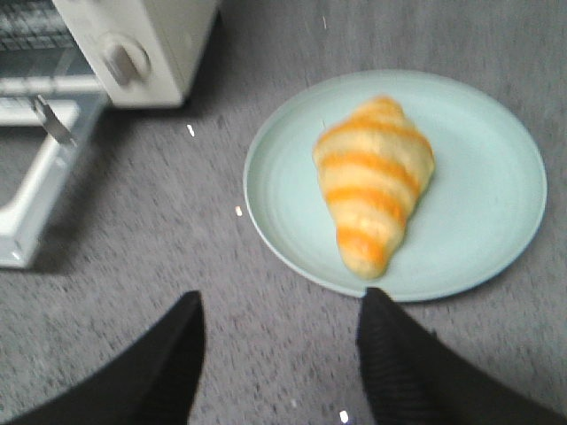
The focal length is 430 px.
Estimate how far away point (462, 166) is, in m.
0.326
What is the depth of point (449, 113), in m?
0.347
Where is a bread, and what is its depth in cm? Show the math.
Location: (375, 161)
Edge pixels: (327, 202), (433, 169)
Apparent size = √((433 − 327)² + (202 − 169)²) = 111 px
Actual size ≈ 7.8 cm
Depth = focal length × actual size ÷ apparent size = 430 × 7.8 ÷ 111 = 30.2 cm
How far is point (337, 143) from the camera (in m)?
0.302
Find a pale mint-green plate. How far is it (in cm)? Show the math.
Location: (477, 217)
Edge pixels: (244, 185), (546, 185)
Apparent size = 546 − 244 = 302 px
Actual size ≈ 20.0 cm
Depth = focal length × actual size ÷ apparent size = 430 × 20.0 ÷ 302 = 28.5 cm
